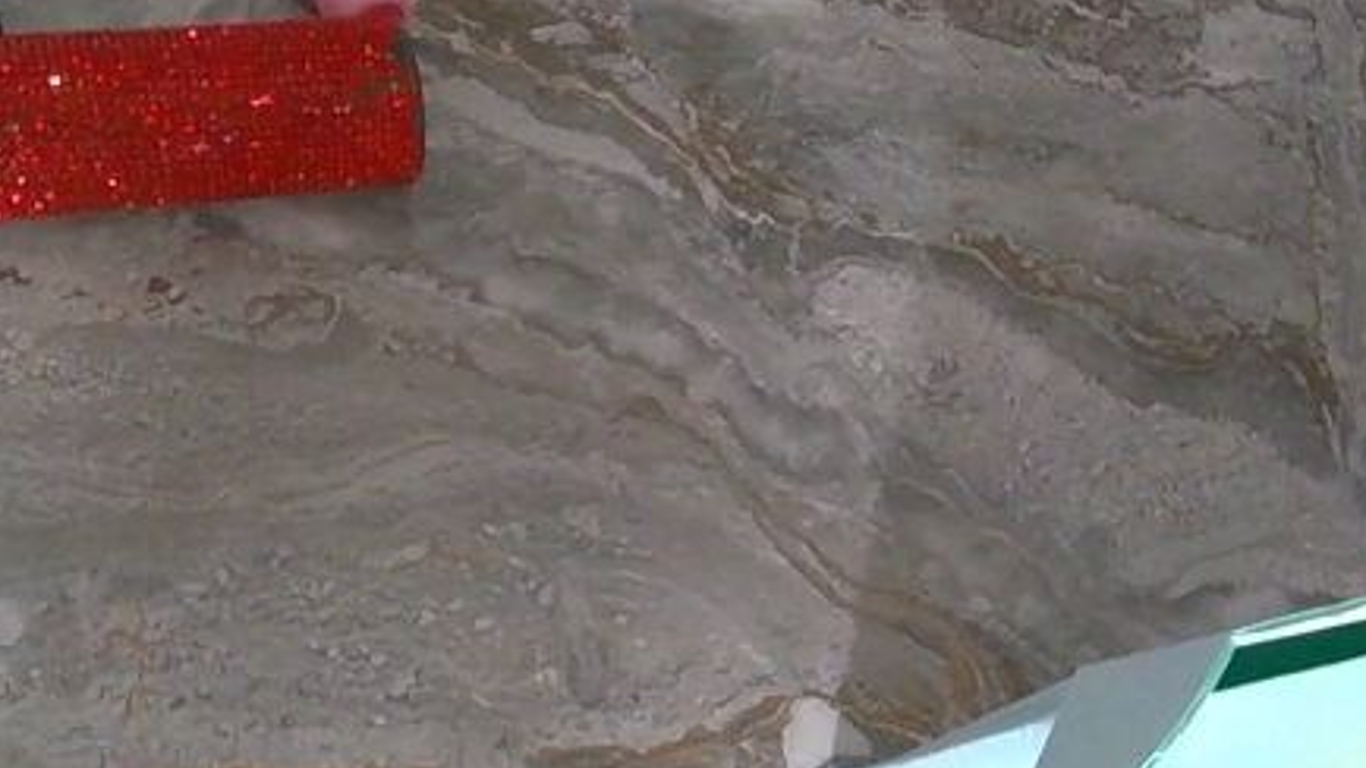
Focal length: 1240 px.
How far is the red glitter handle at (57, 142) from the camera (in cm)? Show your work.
Actual size ≈ 3.6 cm
Opposite edges: (51, 36), (61, 212)
Size in the image = √((61 − 51)² + (212 − 36)²) = 176 px
Depth = focal length × actual size / size in the image = 1240 × 3.6 / 176 = 25.4 cm
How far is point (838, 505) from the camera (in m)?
0.315
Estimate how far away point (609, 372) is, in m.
0.310
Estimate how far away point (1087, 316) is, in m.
0.357
